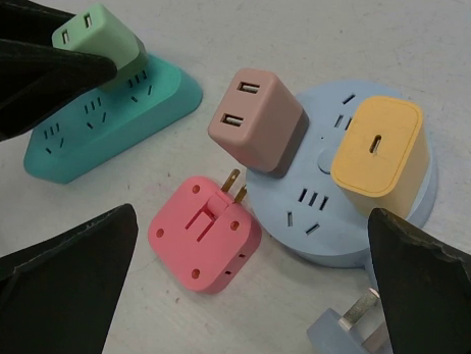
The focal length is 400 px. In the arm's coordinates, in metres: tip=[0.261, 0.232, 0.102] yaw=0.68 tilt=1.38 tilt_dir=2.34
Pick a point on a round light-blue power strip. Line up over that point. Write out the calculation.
Round light-blue power strip: at (313, 213)
Going straight down, the gripper lands at: (304, 258)
Gap right in the image ~ 0.008 m
Gap up in the image ~ 0.021 m
Image right, in the arm's axes = (cos(yaw), sin(yaw)) = (cos(0.68), sin(0.68)) = (0.778, 0.629)
Image up, in the arm's axes = (-sin(yaw), cos(yaw)) = (-0.629, 0.778)
Move = gap right * image right + gap up * image up = 0.008 * (0.778, 0.629) + 0.021 * (-0.629, 0.778) = (-0.007, 0.021) m
Goal = tip + move = (0.261, 0.232) + (-0.007, 0.021) = (0.254, 0.253) m
Distance to move = sqrt((-0.007)**2 + 0.021**2) = 0.022 m
Lined up already (within 0.02 m)? 0.022 >= 0.02, so no
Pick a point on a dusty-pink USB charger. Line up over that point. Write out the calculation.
Dusty-pink USB charger: at (257, 121)
Going straight down, the gripper lands at: (304, 258)
Gap right in the image ~ -0.003 m
Gap up in the image ~ 0.051 m
Image right, in the arm's axes = (cos(yaw), sin(yaw)) = (cos(0.68), sin(0.68)) = (0.778, 0.629)
Image up, in the arm's axes = (-sin(yaw), cos(yaw)) = (-0.629, 0.778)
Move = gap right * image right + gap up * image up = -0.003 * (0.778, 0.629) + 0.051 * (-0.629, 0.778) = (-0.034, 0.038) m
Goal = tip + move = (0.261, 0.232) + (-0.034, 0.038) = (0.227, 0.270) m
Distance to move = sqrt((-0.034)**2 + 0.038**2) = 0.051 m
Lined up already (within 0.02 m)? 0.051 >= 0.02, so no
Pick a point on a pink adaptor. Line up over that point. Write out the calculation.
Pink adaptor: at (203, 247)
Going straight down, the gripper lands at: (304, 258)
Gap right in the image ~ -0.065 m
Gap up in the image ~ 0.015 m
Image right, in the arm's axes = (cos(yaw), sin(yaw)) = (cos(0.68), sin(0.68)) = (0.778, 0.629)
Image up, in the arm's axes = (-sin(yaw), cos(yaw)) = (-0.629, 0.778)
Move = gap right * image right + gap up * image up = -0.065 * (0.778, 0.629) + 0.015 * (-0.629, 0.778) = (-0.060, -0.029) m
Goal = tip + move = (0.261, 0.232) + (-0.060, -0.029) = (0.201, 0.203) m
Distance to move = sqrt((-0.060)**2 + (-0.029)**2) = 0.067 m
Lined up already (within 0.02 m)? 0.067 >= 0.02, so no
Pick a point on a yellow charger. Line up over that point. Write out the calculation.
Yellow charger: at (379, 157)
Going straight down, the gripper lands at: (304, 258)
Gap right in the image ~ 0.048 m
Gap up in the image ~ 0.023 m
Image right, in the arm's axes = (cos(yaw), sin(yaw)) = (cos(0.68), sin(0.68)) = (0.778, 0.629)
Image up, in the arm's axes = (-sin(yaw), cos(yaw)) = (-0.629, 0.778)
Move = gap right * image right + gap up * image up = 0.048 * (0.778, 0.629) + 0.023 * (-0.629, 0.778) = (0.023, 0.048) m
Goal = tip + move = (0.261, 0.232) + (0.023, 0.048) = (0.284, 0.280) m
Distance to move = sqrt(0.023**2 + 0.048**2) = 0.053 m
Lined up already (within 0.02 m)? 0.053 >= 0.02, so no
